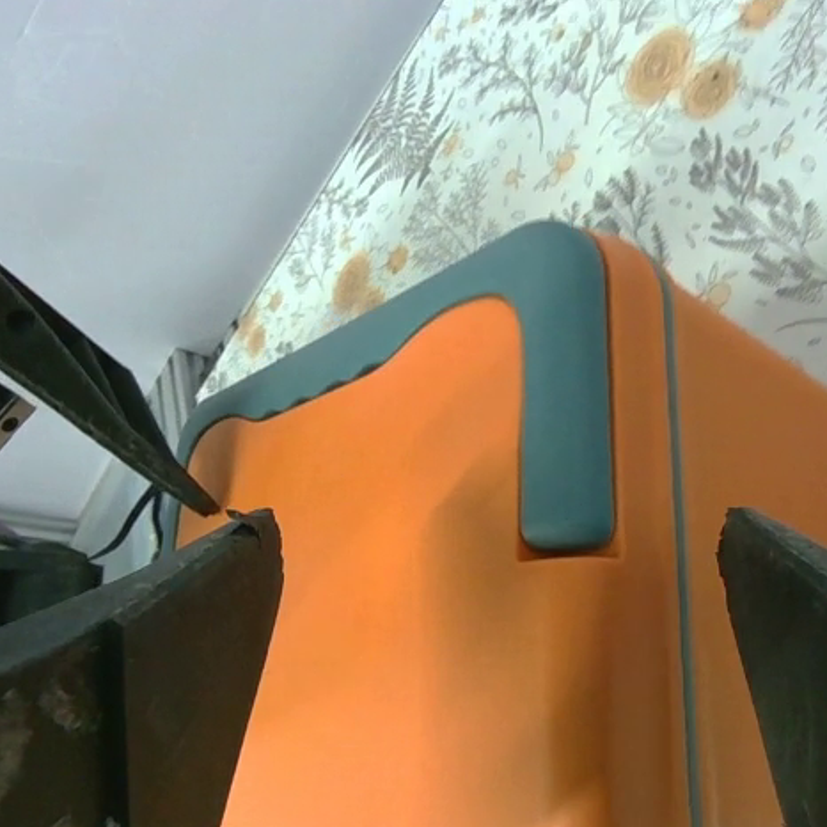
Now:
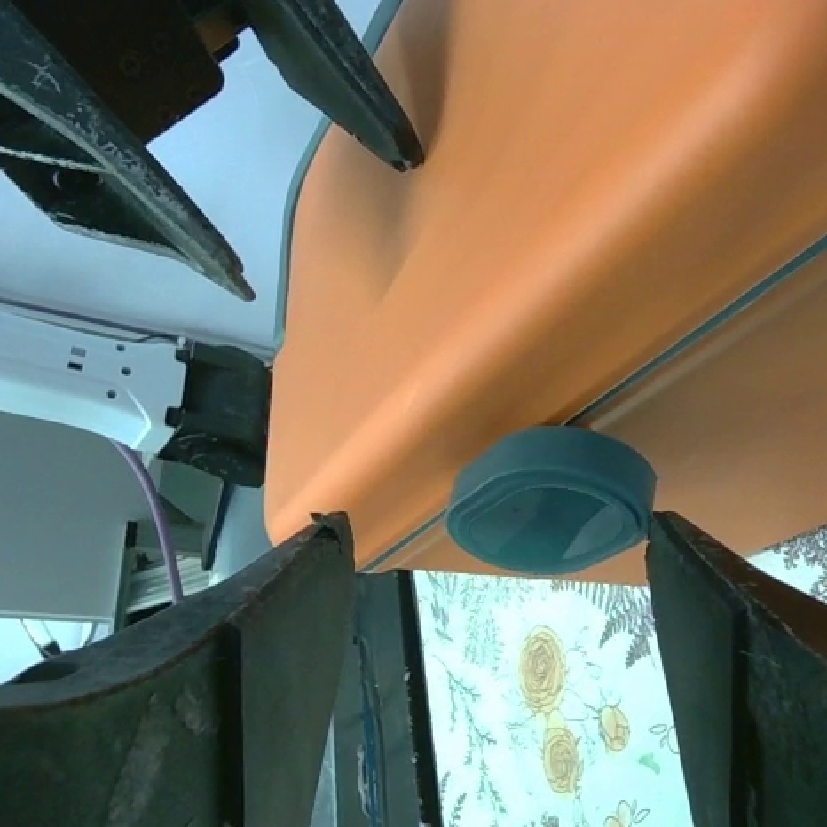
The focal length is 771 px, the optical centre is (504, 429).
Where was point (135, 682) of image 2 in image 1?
on the gripper
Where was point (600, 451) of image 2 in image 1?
moved
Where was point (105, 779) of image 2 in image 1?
on the gripper
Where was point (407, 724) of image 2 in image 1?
out of view
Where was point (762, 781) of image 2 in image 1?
on the gripper
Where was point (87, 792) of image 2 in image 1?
on the gripper
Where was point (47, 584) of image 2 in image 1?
out of view
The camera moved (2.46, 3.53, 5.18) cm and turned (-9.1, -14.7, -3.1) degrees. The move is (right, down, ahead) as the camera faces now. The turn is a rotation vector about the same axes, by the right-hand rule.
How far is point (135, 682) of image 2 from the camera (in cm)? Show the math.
Same point in image 1: it moves with the camera, so can't triangulate
Depth ≈ 6.8 cm
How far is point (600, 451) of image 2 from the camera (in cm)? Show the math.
Same point in image 1: it moved, so can't triangulate
Depth ≈ 13.9 cm
